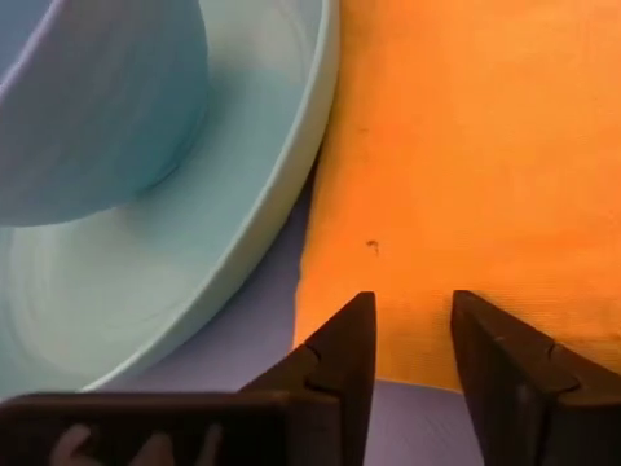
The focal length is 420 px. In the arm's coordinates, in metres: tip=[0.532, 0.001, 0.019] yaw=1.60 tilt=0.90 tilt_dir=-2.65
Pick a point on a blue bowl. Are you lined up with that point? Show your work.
Blue bowl: pixel (83, 70)
Where the gripper would land if lowered vertically: (412, 306)
Error right in the image ≈ -0.075 m
Error up in the image ≈ 0.065 m
Image right, in the arm's axes = (cos(yaw), sin(yaw)) = (cos(1.60), sin(1.60)) = (-0.029, 1.000)
Image up, in the arm's axes = (-sin(yaw), cos(yaw)) = (-1.000, -0.029)
Move = error right * image right + error up * image up = -0.075 * (-0.029, 1.000) + 0.065 * (-1.000, -0.029) = (-0.063, -0.077) m
Target = tip + move = (0.532, 0.001) + (-0.063, -0.077) = (0.469, -0.076) m
Distance to move = sqrt((-0.063)^2 + (-0.077)^2) = 0.099 m
Lined up (within 0.02 m)? 0.099 >= 0.02, so no
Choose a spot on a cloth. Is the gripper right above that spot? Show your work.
Cloth: pixel (549, 175)
Where the gripper would land if lowered vertically: (412, 306)
Error right in the image ≈ 0.039 m
Error up in the image ≈ 0.029 m
Image right, in the arm's axes = (cos(yaw), sin(yaw)) = (cos(1.60), sin(1.60)) = (-0.029, 1.000)
Image up, in the arm's axes = (-sin(yaw), cos(yaw)) = (-1.000, -0.029)
Move = error right * image right + error up * image up = 0.039 * (-0.029, 1.000) + 0.029 * (-1.000, -0.029) = (-0.030, 0.038) m
Target = tip + move = (0.532, 0.001) + (-0.030, 0.038) = (0.502, 0.039) m
Distance to move = sqrt((-0.030)^2 + 0.038^2) = 0.048 m
Lined up (within 0.02 m)? 0.048 >= 0.02, so no
